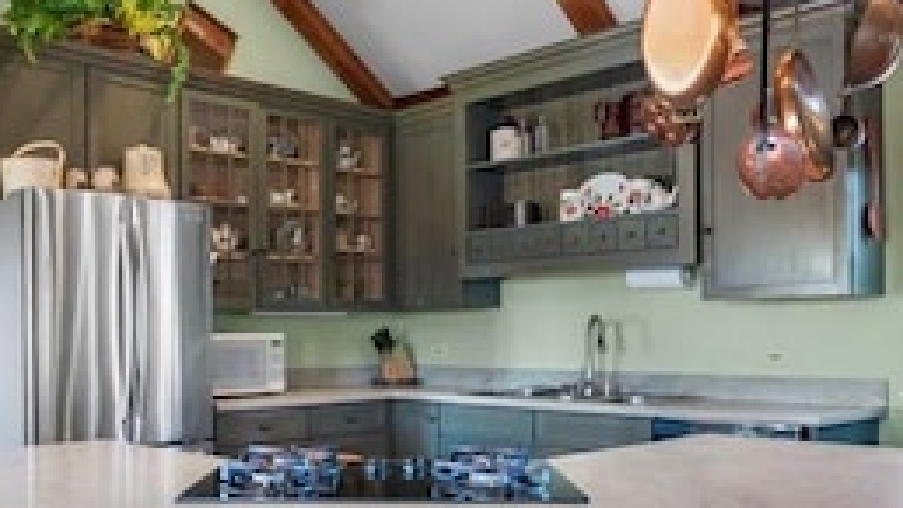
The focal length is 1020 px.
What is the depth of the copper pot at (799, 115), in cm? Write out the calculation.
Endpoints: (778, 57), (830, 175)
Real size ≈ 27.7 cm
Size in pixels = √((830 - 778)² + (175 - 57)²) = 129 px
Distance = focal length × real size / size in pixels = 1020 × 27.7 / 129 = 219.0 cm
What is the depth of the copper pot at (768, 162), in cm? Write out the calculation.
Endpoints: (772, 122), (772, 201)
Real size ≈ 16.8 cm
Size in pixels = 201 - 122 = 79 px
Distance = focal length × real size / size in pixels = 1020 × 16.8 / 79 = 216.9 cm
